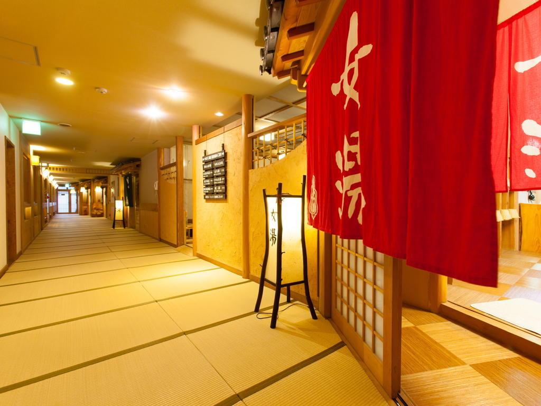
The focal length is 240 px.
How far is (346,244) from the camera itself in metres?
2.25

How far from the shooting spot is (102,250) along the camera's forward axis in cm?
602

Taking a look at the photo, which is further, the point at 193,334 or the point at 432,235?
the point at 193,334

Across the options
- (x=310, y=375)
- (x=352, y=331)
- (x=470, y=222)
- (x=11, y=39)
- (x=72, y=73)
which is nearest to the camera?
(x=470, y=222)

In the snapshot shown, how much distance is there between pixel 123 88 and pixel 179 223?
11.6 ft

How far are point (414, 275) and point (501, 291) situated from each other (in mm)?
1198

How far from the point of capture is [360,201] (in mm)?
1400

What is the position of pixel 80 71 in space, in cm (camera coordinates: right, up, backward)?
(-242, 167, -309)

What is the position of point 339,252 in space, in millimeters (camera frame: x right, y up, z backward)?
(684, -490, -2412)

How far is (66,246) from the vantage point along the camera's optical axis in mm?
6484

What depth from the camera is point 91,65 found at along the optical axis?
9.71 ft

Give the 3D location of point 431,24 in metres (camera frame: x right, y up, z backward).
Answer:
(0.57, 0.63, -0.85)

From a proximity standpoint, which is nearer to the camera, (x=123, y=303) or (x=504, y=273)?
(x=123, y=303)

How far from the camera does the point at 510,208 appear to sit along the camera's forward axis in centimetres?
490

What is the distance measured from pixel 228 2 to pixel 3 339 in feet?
11.4

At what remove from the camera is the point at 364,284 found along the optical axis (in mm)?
1875

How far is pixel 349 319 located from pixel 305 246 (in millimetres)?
742

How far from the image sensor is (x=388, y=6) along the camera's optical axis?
1.10 m

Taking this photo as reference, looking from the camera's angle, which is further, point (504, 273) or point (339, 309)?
point (504, 273)

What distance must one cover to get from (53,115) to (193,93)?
310cm

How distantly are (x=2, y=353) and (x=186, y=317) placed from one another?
1.36 metres

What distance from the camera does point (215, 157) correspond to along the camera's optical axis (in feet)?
14.9

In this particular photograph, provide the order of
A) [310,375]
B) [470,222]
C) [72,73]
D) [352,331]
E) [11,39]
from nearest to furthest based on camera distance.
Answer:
[470,222] → [310,375] → [352,331] → [11,39] → [72,73]
